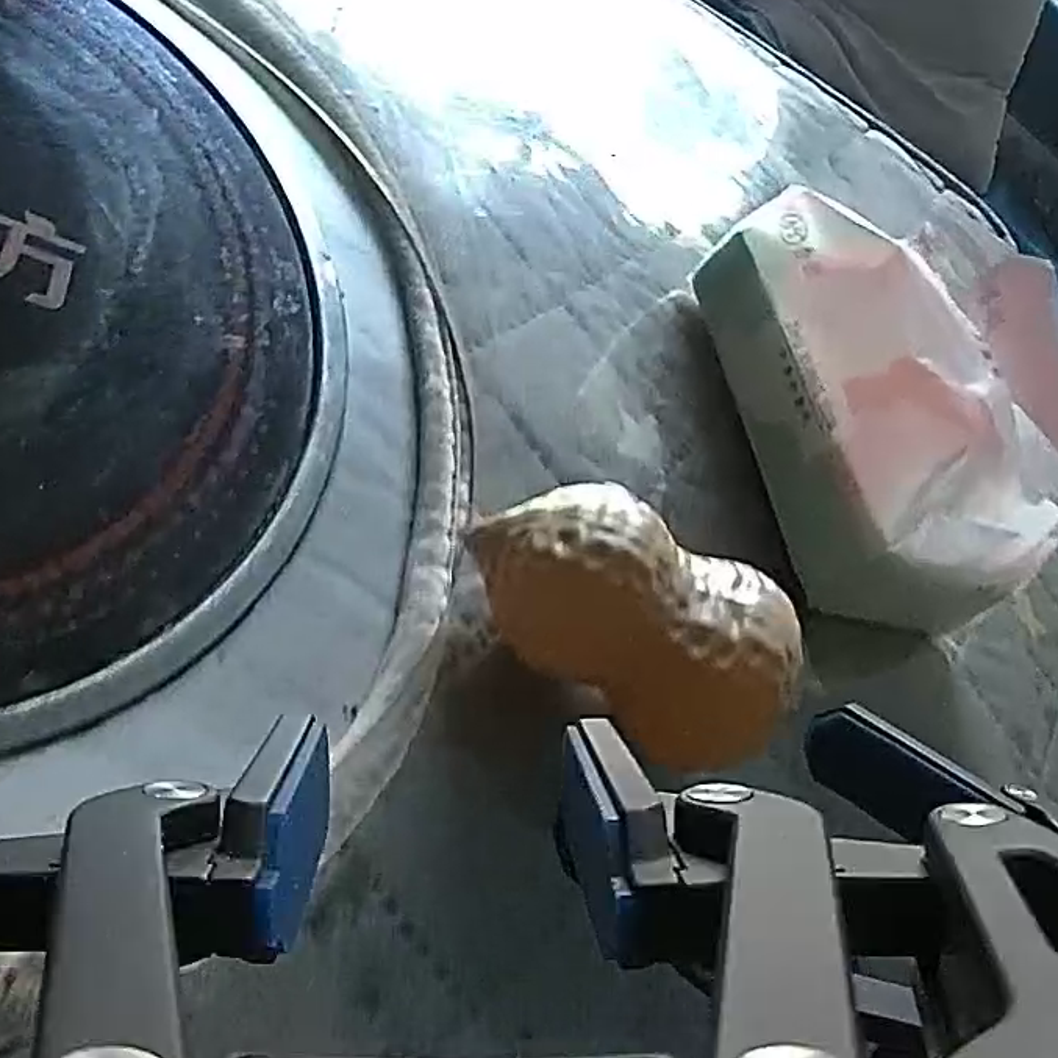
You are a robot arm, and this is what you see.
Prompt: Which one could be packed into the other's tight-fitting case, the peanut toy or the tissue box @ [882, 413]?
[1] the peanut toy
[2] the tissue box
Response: 1

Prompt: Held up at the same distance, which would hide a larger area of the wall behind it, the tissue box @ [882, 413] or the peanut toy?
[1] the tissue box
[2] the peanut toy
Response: 1

